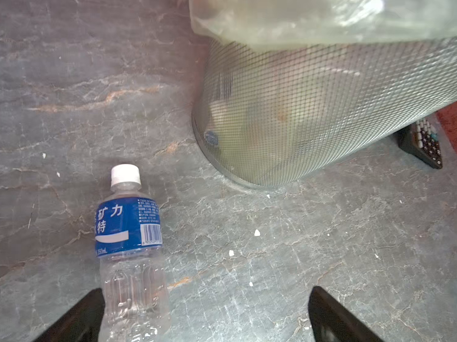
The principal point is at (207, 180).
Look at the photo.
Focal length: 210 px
### Estimate the position of the white-capped plastic bottle with respect to the gripper's fingertips: three numbers x, y, z in centimeters, camera axes x right, y down, z forward.
[-7.0, 0.1, 9.3]

